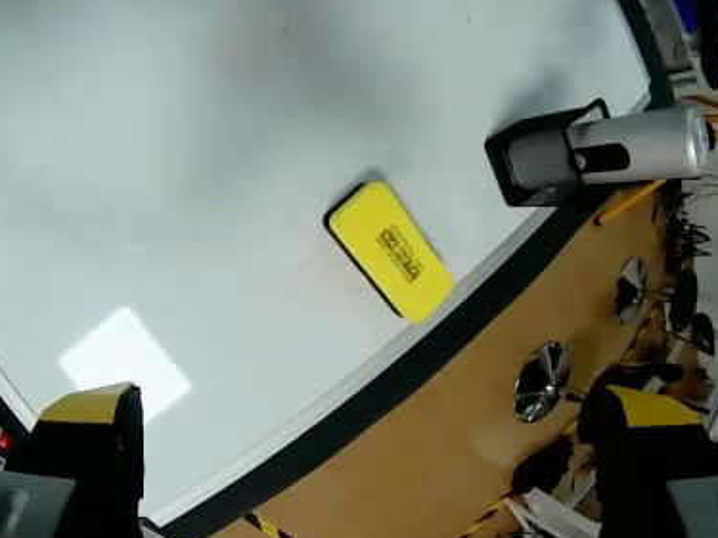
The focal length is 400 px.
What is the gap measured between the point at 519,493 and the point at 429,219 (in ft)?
6.049

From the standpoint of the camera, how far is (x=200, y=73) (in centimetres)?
24.4

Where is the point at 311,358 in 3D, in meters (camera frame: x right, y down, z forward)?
(-0.037, 0.070, 0.306)

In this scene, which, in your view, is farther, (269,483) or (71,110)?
(269,483)

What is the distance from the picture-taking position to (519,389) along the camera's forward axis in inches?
60.54

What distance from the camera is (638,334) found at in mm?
1979

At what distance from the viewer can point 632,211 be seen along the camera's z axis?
179.6 centimetres

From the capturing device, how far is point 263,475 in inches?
11.95

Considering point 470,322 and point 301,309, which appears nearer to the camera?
point 301,309

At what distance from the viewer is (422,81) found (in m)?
0.313

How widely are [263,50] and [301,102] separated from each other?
0.163 feet

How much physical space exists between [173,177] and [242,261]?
76 mm

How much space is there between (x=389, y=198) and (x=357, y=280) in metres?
0.069

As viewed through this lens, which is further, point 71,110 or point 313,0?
point 313,0

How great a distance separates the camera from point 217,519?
0.291 metres

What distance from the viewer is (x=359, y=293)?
316 millimetres

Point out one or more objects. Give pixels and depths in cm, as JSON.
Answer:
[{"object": "eraser", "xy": [389, 249], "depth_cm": 29.1}, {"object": "probe", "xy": [617, 148], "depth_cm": 23.1}]

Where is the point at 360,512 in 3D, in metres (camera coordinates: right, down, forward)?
(0.001, 0.905, 1.302)
